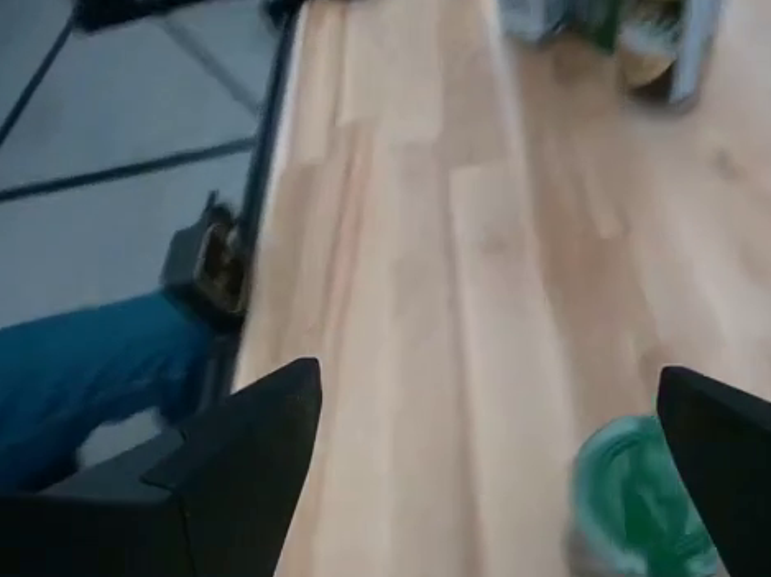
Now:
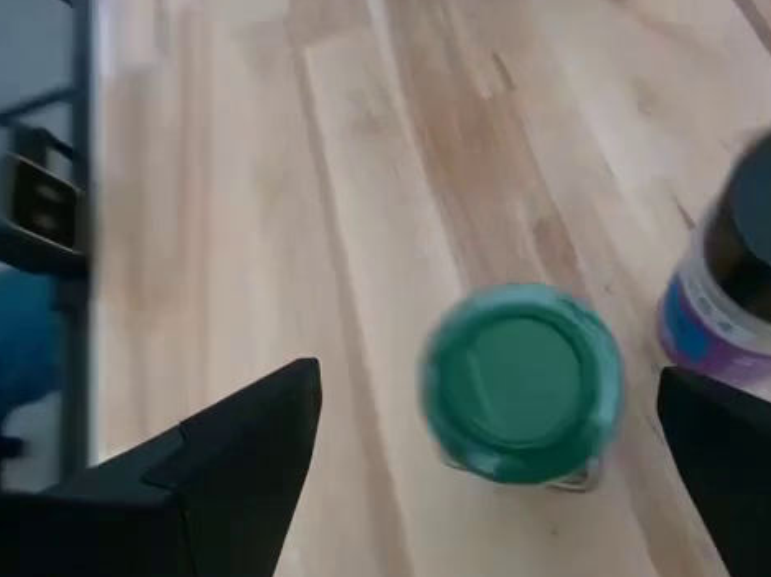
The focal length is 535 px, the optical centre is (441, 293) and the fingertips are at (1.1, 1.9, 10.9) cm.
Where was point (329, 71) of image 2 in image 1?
[469, 193]
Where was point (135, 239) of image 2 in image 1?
[284, 302]
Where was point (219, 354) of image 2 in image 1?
[342, 416]
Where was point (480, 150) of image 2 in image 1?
[596, 281]
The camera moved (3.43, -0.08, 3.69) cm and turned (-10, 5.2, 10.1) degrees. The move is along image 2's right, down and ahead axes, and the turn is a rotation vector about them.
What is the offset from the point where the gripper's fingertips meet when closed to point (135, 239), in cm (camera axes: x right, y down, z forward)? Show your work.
In image 1: (284, 302)
Lens distortion: small
With the camera's turn undone = (284, 302) rotated by (10, -5.2, -10.1) degrees = (224, 240)
Parallax in x = 224 - 135 = 89 px
Pixels from centre = 224 - 441 = -217 px
Depth = (focal length * move right - pixels from centre * move ahead) / parallax = (535 * 3.43 - (-217) * 3.69) / 89 = (1835.05 - (-800.73)) / 89 = 2635.78 / 89 = 29.6 cm
Right of the camera ~ -17.1 cm
Down from the camera ~ -3.1 cm
Offset = (right, down, depth) - fingertips = (-17.1, -3.1, 29.6) - (1.1, 1.9, 10.9) = (-18.2, -5.0, 18.7) cm
Between the fingers? no
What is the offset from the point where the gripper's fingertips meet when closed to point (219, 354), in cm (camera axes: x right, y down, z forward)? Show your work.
In image 1: (342, 416)
Lens distortion: small
With the camera's turn undone = (342, 416) rotated by (10, -5.2, -10.1) degrees = (309, 342)
Parallax in x = 309 - 219 = 90 px
Pixels from centre = 309 - 441 = -132 px
Depth = (focal length * move right - pixels from centre * move ahead) / parallax = (535 * 3.43 - (-132) * 3.69) / 90 = (1835.05 - (-487.08)) / 90 = 2322.13 / 90 = 25.8 cm
Right of the camera = (x - centre x) * depth / focal length = (219 - 441) * 25.8 / 535 = -10.7 cm
Down from the camera = (y - centre y) * depth / focal length = (354 - 293) * 25.8 / 535 = 2.9 cm
Offset = (right, down, depth) - fingertips = (-10.7, 2.9, 25.8) - (1.1, 1.9, 10.9) = (-11.8, 1.0, 14.9) cm
Between the fingers? no
